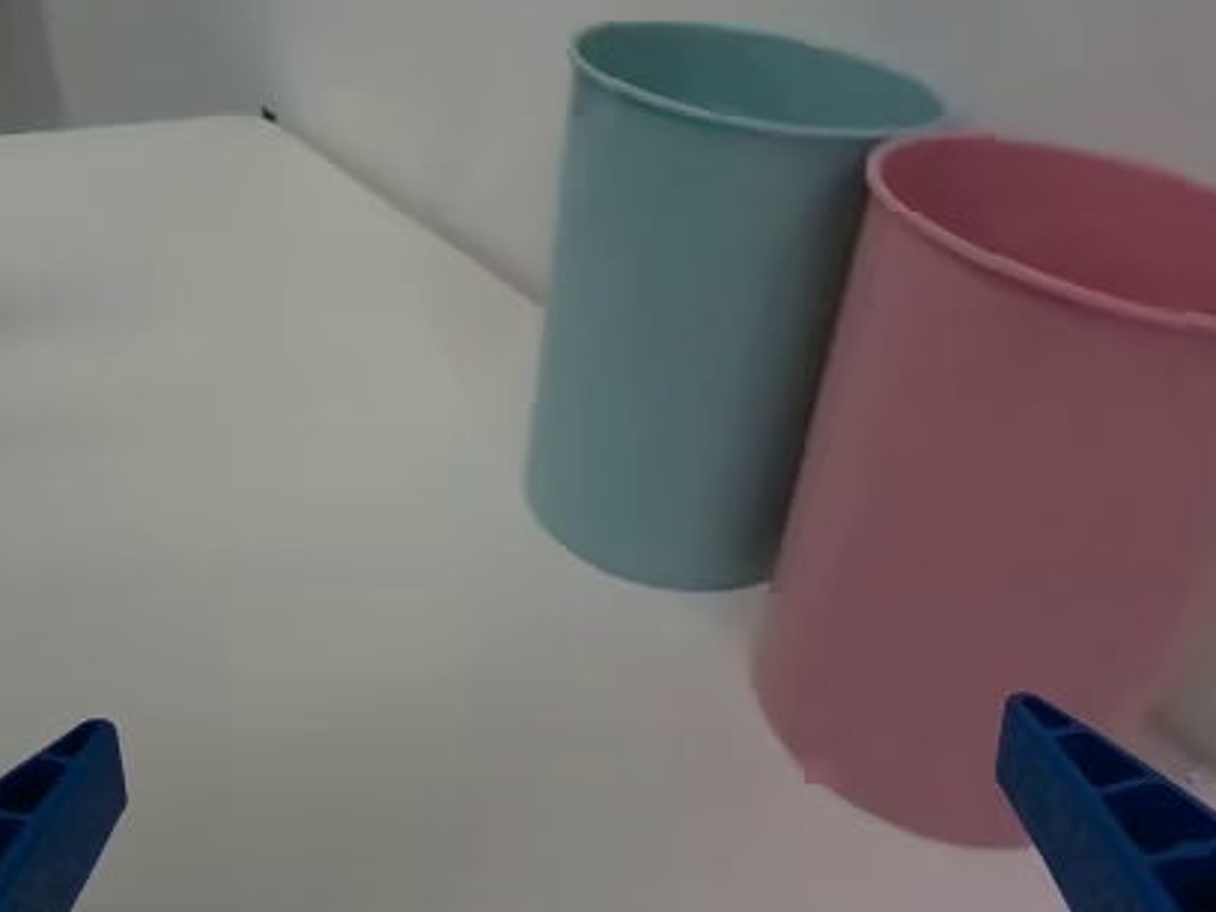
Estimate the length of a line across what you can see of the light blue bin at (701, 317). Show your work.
Physical span ≈ 26.8 cm
Edge pixels: (596, 567), (774, 32)
Span in pixels = sqrt((774 - 596)^2 + (567 - 32)^2) = 564 px
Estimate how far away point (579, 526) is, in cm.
54.9
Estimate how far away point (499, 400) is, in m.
0.662
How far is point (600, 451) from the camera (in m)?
0.527
